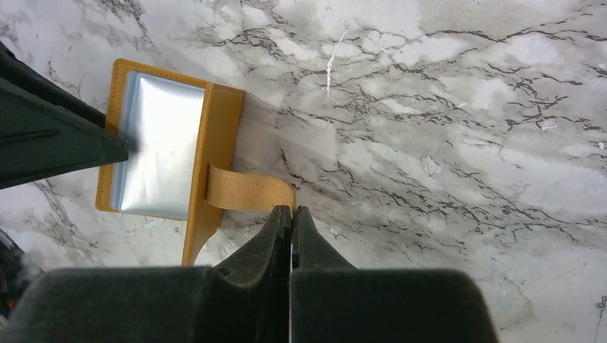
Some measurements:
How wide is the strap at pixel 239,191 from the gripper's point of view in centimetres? about 2.0 cm
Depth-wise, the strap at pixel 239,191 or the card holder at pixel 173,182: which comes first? the strap
